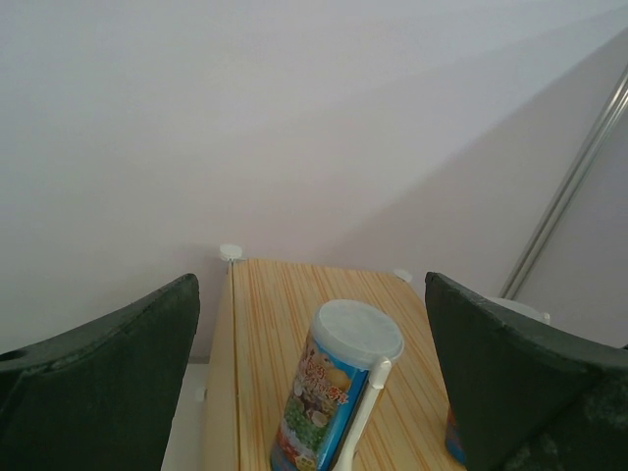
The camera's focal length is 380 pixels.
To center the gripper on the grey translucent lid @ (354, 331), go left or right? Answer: Right
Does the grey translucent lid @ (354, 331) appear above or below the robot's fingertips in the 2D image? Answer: Below
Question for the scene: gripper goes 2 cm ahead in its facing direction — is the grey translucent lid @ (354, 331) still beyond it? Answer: Yes
